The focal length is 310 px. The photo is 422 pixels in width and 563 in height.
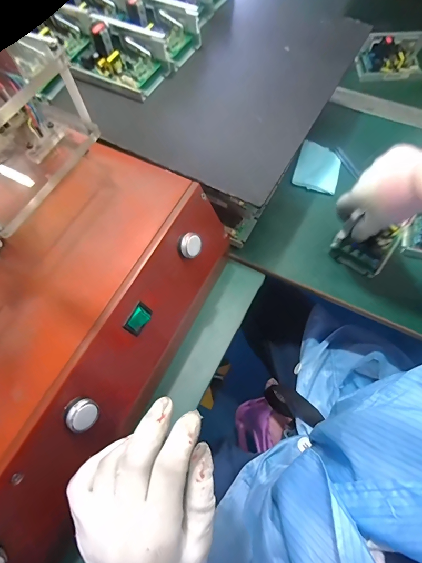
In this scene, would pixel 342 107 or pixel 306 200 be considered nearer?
pixel 306 200

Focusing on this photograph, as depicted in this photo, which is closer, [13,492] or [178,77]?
[13,492]

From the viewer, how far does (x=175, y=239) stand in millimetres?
339

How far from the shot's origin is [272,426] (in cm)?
63.5

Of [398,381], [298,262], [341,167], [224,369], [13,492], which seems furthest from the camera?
[224,369]

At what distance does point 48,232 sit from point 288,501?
1.151 feet

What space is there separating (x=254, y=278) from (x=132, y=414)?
0.25 m

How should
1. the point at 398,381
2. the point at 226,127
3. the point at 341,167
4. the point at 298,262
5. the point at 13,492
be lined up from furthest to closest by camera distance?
1. the point at 341,167
2. the point at 298,262
3. the point at 226,127
4. the point at 13,492
5. the point at 398,381

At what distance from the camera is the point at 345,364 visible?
510 mm

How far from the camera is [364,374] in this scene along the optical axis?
1.656 feet

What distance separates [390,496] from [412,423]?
5.5 centimetres

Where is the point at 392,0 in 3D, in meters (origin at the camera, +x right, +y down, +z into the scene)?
(0.475, -0.735, 0.805)

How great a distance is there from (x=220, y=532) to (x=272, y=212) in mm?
488

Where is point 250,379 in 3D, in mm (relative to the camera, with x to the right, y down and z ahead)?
(146, 363, 1143)

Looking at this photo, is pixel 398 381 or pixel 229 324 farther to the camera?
pixel 229 324

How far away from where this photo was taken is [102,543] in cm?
19.8

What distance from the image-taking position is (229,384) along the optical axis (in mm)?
1138

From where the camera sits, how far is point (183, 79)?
0.47 meters

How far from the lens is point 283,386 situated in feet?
1.66

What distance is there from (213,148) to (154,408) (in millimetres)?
343

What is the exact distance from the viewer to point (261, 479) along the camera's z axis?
0.42m

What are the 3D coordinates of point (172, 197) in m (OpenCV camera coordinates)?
(-0.042, -0.092, 0.335)

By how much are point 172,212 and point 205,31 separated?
1.263 feet
